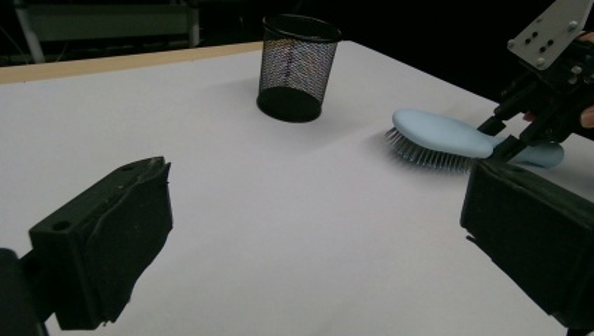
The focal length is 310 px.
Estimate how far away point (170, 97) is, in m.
0.360
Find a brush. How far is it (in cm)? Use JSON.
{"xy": [436, 142], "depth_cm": 30.2}
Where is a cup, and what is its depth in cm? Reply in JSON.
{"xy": [301, 38], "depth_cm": 29.8}
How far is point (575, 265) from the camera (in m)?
0.062
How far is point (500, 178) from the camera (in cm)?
7.9
